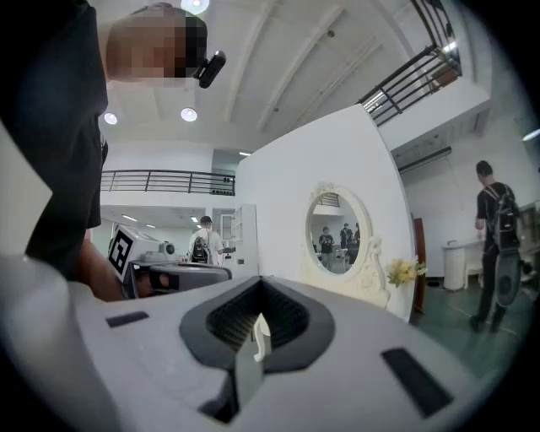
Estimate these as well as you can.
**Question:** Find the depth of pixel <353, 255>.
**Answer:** It's roughly 68.7 cm from the lens.

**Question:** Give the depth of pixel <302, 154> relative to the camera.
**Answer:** It's about 116.8 cm away.

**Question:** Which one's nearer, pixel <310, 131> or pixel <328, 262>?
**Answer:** Pixel <328, 262>, I think.

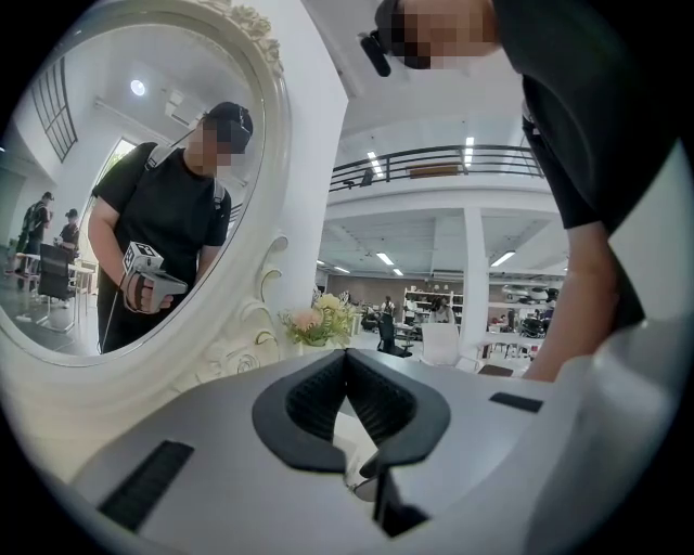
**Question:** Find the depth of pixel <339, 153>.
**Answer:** It's roughly 390.7 cm from the lens.

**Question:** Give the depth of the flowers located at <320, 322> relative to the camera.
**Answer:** It's about 33.0 cm away.

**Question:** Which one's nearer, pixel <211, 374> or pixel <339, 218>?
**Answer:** Pixel <211, 374>, I think.

